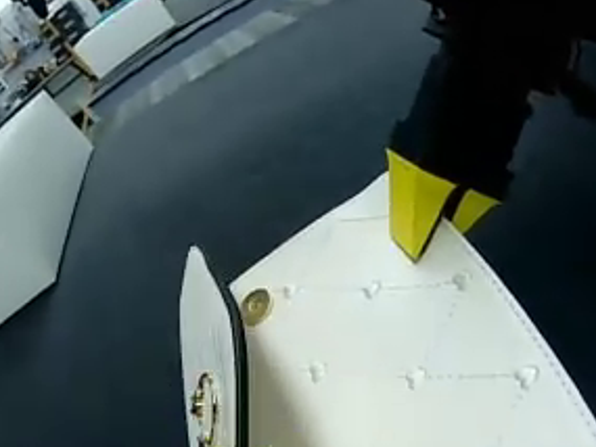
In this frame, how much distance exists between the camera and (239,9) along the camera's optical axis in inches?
44.14

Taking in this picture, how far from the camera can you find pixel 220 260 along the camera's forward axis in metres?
0.335

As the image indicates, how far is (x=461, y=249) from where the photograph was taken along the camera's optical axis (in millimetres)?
171

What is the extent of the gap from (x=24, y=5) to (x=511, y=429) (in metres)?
5.510

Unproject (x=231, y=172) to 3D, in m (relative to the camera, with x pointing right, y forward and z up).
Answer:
(-0.064, 0.425, 0.050)

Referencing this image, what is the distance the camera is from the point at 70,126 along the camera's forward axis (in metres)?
0.698

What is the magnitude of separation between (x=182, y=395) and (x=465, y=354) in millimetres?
181

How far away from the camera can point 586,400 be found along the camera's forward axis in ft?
0.507

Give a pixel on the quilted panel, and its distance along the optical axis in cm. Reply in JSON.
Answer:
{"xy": [448, 431], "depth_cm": 12.6}

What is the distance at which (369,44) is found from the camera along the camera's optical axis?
0.511 meters

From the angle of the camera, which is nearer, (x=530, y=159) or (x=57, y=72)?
(x=530, y=159)

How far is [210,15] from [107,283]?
1.089 m

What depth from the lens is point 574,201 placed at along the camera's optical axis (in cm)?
23.1

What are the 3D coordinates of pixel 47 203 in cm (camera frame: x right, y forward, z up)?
(-32.0, 50.8, 3.6)

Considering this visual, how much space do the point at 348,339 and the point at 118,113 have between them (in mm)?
826

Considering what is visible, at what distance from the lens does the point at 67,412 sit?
11.25 inches

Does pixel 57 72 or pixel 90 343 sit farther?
pixel 57 72

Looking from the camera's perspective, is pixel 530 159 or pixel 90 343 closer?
pixel 530 159
